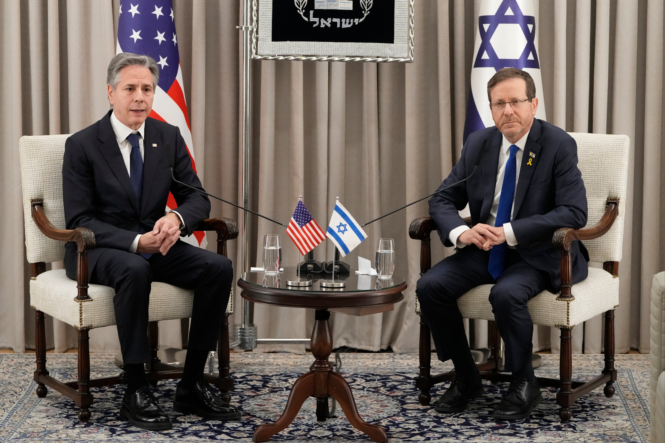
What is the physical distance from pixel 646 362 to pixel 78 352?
326 cm

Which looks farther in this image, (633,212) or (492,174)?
(633,212)

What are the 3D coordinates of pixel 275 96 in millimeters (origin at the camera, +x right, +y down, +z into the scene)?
(-314, -685, 7887)

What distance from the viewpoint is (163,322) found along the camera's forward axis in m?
7.86

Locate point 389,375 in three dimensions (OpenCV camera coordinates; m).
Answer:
(0.28, 0.75, 6.99)

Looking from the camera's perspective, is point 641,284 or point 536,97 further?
point 641,284

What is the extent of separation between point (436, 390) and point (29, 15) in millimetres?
2986

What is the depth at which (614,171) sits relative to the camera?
6.25 m

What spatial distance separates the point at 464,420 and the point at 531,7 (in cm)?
235

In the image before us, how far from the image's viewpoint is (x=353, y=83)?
802 cm

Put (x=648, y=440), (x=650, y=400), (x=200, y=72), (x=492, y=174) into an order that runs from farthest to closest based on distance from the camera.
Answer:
(x=200, y=72) → (x=492, y=174) → (x=648, y=440) → (x=650, y=400)

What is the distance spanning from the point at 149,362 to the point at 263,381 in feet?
3.09

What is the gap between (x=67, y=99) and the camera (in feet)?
25.7

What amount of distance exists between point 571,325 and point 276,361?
237cm

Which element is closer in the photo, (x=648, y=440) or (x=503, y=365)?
(x=648, y=440)

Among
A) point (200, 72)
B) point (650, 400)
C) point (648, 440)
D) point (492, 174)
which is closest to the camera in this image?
point (650, 400)

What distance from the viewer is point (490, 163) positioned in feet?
20.2

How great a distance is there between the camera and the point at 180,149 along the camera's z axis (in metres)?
6.36

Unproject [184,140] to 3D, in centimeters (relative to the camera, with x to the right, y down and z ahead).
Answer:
(-71, -39, 687)

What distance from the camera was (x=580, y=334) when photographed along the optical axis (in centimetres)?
787

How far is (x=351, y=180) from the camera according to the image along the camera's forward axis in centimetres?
812

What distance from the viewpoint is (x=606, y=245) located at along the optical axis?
6309 millimetres

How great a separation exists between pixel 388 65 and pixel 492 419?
9.28 feet
